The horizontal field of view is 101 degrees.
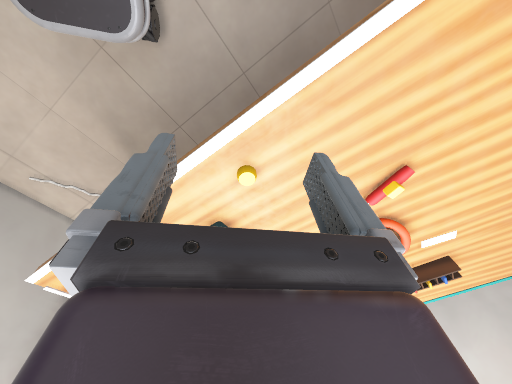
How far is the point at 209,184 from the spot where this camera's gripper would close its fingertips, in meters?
0.336

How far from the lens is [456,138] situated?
1.445 ft

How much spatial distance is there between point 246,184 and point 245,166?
0.039 meters

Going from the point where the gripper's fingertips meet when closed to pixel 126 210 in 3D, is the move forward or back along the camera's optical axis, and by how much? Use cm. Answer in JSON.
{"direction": "back", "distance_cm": 7.2}

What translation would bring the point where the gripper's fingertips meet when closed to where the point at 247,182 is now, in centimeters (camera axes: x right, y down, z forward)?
(-1.1, 0.2, 29.8)

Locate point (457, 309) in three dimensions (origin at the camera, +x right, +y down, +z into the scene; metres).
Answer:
(1.192, 0.695, 1.240)

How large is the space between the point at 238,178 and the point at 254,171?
0.121 ft

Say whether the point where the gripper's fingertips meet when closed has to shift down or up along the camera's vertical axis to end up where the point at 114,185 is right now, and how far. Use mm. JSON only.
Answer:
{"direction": "down", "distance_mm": 20}

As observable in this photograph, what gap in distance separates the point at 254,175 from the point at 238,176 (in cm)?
3.4

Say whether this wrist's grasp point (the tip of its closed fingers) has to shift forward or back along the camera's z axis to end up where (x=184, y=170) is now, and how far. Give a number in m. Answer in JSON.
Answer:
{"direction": "forward", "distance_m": 0.287}

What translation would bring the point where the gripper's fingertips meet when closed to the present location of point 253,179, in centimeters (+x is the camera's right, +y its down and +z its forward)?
(0.2, -0.4, 29.4)

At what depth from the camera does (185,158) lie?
0.423 meters

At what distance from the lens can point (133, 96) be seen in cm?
105.9

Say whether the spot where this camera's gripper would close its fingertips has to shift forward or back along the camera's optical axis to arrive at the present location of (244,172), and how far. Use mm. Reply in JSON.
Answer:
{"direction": "forward", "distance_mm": 282}

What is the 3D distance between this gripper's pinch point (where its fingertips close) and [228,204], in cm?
37.1

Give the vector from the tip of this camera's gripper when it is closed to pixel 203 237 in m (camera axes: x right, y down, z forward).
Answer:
(-0.008, 0.036, -0.088)

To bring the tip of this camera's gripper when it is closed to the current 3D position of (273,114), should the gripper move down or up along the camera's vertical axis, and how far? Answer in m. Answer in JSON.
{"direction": "up", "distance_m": 0.120}

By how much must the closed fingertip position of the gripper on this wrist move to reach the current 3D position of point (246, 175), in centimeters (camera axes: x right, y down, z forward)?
(-1.2, -1.2, 28.6)

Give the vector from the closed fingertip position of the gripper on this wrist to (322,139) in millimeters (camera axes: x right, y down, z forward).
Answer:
(141, -83, 270)

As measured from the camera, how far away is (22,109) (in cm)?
106.3
